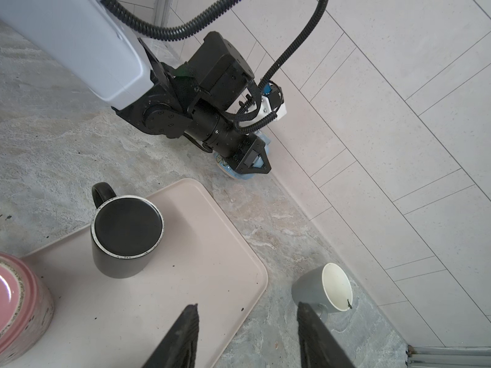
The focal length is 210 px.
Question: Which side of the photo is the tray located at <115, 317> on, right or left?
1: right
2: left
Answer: 2

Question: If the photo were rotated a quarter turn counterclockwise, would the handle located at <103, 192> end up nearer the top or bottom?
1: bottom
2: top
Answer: 1

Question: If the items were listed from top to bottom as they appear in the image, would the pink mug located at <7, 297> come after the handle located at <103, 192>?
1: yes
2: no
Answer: 1

